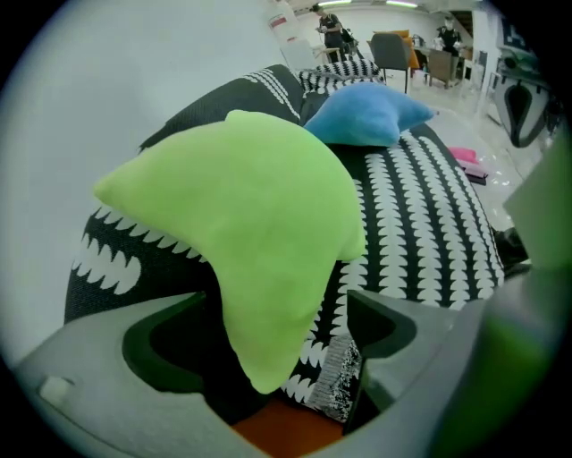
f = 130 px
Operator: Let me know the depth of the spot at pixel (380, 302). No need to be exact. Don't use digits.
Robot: six centimetres
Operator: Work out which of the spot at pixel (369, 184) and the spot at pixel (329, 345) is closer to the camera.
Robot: the spot at pixel (329, 345)
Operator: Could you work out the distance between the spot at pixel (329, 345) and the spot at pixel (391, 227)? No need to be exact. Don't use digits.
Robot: twenty-six centimetres
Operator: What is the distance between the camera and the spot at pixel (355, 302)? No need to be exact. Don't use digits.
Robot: nine centimetres
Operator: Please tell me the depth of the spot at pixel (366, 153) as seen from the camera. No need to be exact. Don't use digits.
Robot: thirty-four centimetres
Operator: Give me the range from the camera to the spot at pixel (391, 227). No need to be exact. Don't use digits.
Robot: twenty-three centimetres
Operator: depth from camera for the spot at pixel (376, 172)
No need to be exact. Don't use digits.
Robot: thirty centimetres
